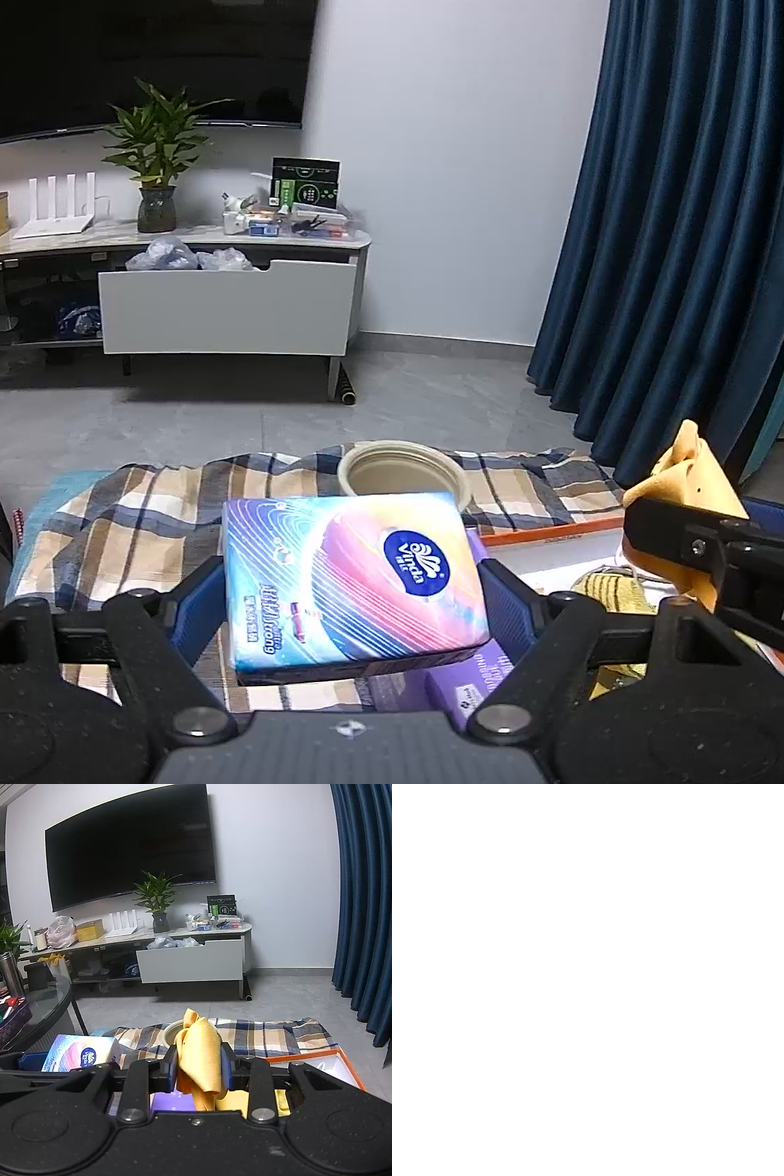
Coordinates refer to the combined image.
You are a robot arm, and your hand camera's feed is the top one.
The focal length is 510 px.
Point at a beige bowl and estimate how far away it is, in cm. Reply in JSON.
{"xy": [401, 472], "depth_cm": 36.9}
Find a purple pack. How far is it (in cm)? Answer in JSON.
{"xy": [460, 684], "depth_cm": 21.2}
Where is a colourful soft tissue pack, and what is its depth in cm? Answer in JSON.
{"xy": [357, 583], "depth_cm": 13.0}
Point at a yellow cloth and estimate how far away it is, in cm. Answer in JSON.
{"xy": [690, 476], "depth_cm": 14.1}
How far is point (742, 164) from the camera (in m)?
0.738
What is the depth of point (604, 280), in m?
1.330
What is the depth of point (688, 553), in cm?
12.4
